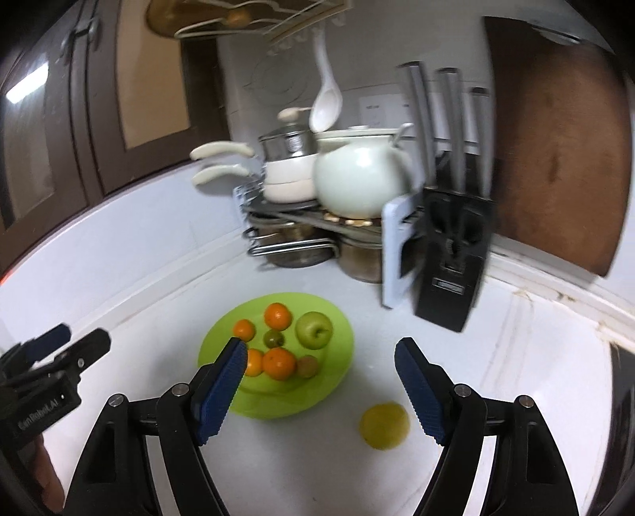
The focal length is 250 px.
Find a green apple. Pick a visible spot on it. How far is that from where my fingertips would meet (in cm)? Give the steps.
Where the fingertips would meet: pixel (323, 340), depth ~ 12.9 cm
Green apple: pixel (314, 328), depth ~ 30.0 cm
Ahead = object depth - fingertip depth = 30.0 - 12.9 = 17.1 cm
Right of the fingertips ~ -1.0 cm
Down from the fingertips ~ 3.3 cm
Straight-line distance = sqrt(ahead**2 + right**2 + down**2) = sqrt(17.1**2 + (-1.0)**2 + 3.3**2) = 17.4 cm
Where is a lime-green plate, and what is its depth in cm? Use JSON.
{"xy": [261, 396], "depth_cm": 25.8}
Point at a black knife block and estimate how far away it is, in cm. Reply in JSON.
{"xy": [459, 221], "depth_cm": 22.0}
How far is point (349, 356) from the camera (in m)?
0.286
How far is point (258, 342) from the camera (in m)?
0.341
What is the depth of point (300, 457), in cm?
19.9
